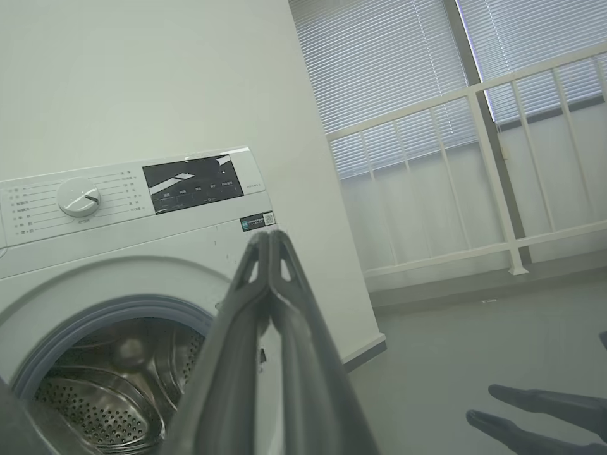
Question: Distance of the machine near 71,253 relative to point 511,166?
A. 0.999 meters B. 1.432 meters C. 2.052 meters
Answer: C.

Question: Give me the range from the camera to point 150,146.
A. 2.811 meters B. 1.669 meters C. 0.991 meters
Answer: C.

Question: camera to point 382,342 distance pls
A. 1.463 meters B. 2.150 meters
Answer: A.

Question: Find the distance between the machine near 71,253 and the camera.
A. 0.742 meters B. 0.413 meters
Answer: B.

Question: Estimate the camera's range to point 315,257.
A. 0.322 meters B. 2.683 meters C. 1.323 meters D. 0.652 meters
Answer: C.

